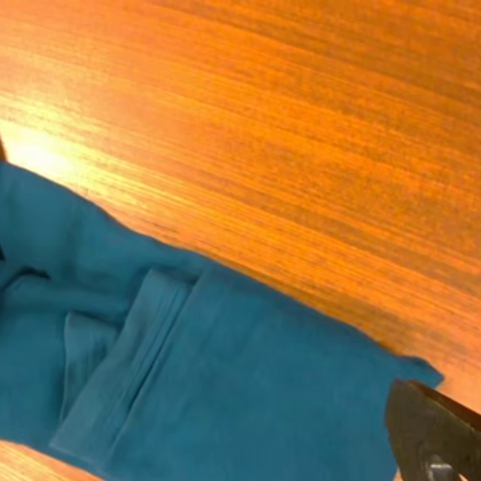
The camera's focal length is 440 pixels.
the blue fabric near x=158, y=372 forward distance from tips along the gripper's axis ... 0.15 m
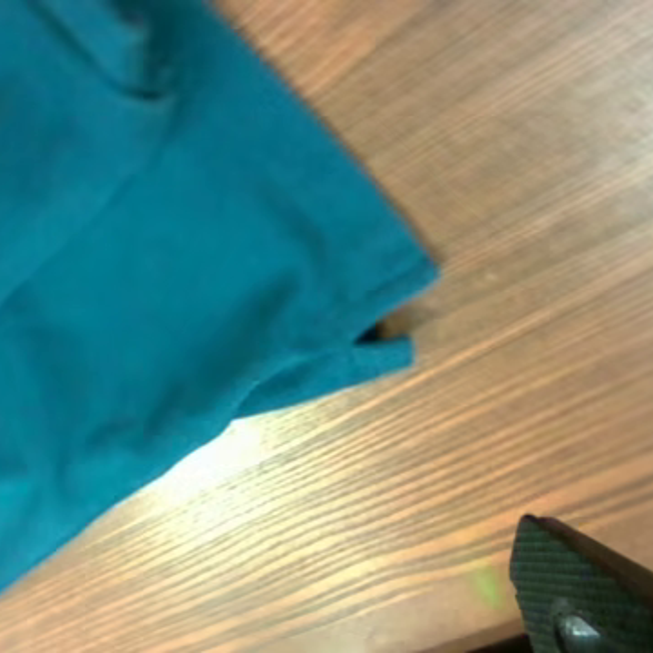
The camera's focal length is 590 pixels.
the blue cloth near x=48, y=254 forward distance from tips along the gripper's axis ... 0.12 m
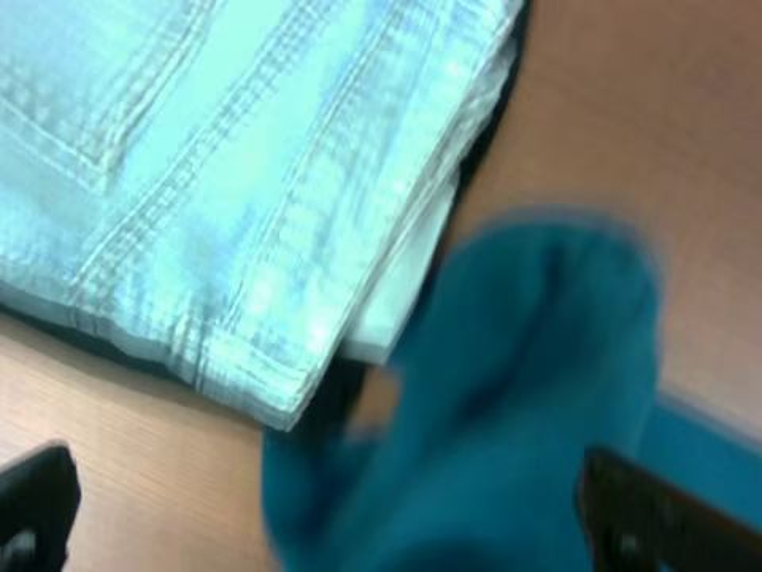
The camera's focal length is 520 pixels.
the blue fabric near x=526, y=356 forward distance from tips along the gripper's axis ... 0.15 m
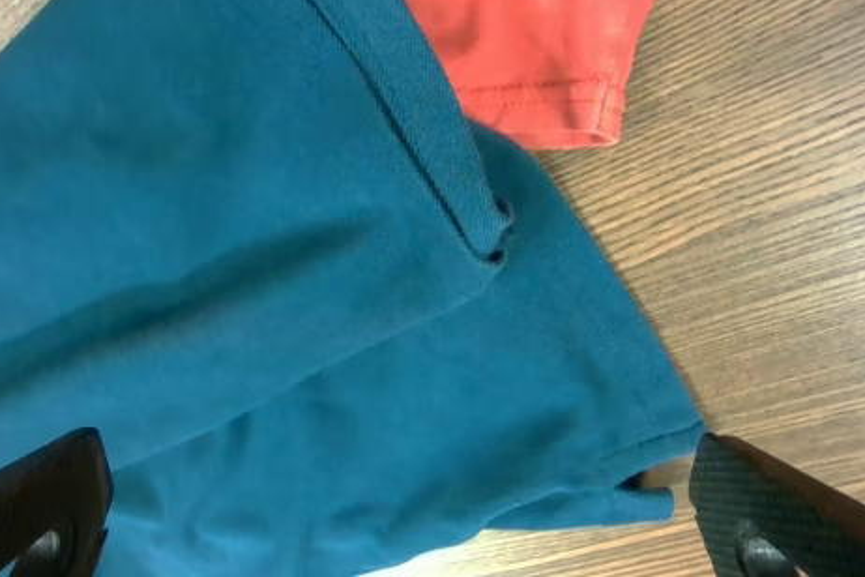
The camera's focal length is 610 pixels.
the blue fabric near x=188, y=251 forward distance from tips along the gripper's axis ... 0.13 m
